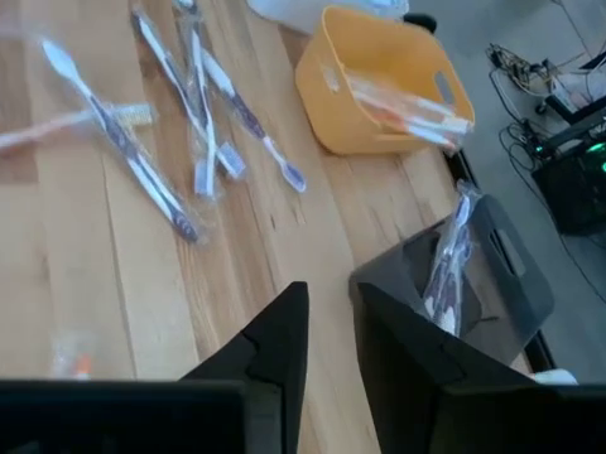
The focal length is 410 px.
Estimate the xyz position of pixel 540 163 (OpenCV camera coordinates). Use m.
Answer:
(1.568, -0.420, 2.726)

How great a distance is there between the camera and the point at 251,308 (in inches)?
12.99

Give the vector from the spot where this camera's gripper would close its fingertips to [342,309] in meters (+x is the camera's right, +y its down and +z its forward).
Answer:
(0.028, 0.057, 0.270)

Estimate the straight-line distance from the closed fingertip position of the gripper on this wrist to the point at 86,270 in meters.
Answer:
0.226

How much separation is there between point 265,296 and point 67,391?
1.014ft

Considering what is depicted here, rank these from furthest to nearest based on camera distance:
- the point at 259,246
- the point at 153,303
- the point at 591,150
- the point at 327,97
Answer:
the point at 591,150, the point at 327,97, the point at 259,246, the point at 153,303

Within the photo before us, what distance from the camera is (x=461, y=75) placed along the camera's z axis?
2.686 meters

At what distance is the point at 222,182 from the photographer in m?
0.361

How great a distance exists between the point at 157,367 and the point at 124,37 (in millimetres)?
287

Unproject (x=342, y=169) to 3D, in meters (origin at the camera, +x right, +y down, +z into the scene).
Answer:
(0.043, -0.063, 0.452)

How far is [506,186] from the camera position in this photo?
2.436 meters

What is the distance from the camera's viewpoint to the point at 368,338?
91 mm

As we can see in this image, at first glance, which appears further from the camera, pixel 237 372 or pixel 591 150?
pixel 591 150

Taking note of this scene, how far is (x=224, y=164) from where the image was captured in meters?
0.361

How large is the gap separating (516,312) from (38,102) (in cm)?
50.7

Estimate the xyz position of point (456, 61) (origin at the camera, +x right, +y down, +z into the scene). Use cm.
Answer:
(100.9, -109.3, 271.4)

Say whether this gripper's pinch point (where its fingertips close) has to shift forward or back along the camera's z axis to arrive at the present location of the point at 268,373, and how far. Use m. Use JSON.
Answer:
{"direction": "back", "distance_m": 0.049}

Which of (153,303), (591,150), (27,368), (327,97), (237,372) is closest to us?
(237,372)

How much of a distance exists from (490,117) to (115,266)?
2.827 m

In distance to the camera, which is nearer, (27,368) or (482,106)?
(27,368)

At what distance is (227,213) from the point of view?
351 mm

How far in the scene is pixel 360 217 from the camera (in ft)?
1.439

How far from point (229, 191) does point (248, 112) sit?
0.090 m

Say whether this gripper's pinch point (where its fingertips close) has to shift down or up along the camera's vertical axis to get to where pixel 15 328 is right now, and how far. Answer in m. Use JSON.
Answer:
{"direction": "down", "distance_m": 0.042}

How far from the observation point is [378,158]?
0.494 metres

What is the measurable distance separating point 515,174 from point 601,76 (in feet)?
4.020

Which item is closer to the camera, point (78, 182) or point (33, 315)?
point (33, 315)
